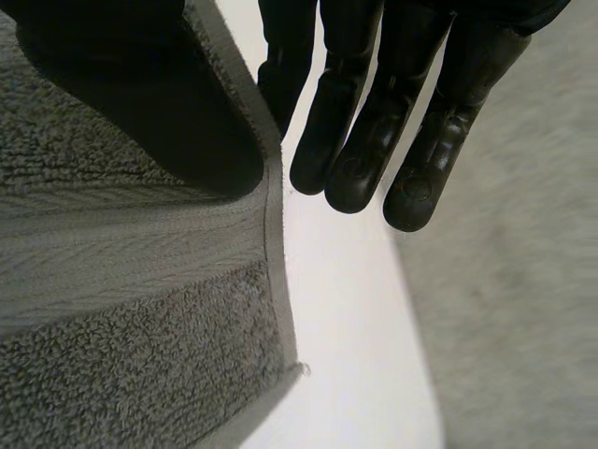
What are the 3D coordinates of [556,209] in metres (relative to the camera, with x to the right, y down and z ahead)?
(0.355, -0.017, 0.497)

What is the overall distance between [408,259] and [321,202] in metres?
0.228

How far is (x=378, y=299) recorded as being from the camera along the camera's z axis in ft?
1.791

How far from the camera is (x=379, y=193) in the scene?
611 millimetres

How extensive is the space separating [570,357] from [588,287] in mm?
103

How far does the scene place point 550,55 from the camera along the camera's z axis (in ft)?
1.585

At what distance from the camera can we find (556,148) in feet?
1.608

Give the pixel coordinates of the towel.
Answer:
[141,309]

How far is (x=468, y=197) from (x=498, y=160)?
0.217ft

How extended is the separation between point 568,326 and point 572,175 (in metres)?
0.208

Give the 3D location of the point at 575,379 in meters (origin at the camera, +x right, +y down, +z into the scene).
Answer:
(0.388, 0.219, 0.507)

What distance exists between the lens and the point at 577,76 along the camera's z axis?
471mm

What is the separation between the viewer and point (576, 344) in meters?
0.502

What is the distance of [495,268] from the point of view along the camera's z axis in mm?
543

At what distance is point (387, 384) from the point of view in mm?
506
